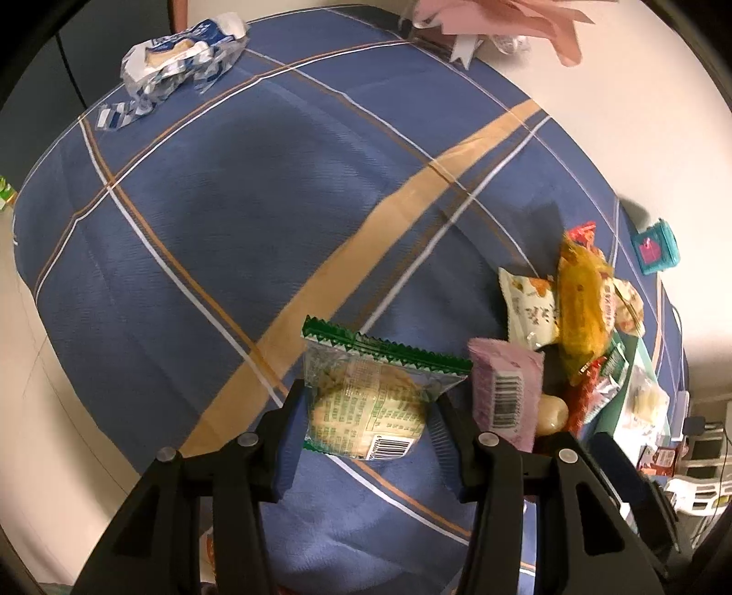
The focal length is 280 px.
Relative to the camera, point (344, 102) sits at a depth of 8 inches.
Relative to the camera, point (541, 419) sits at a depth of 6 inches.
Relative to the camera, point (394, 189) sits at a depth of 8 inches.
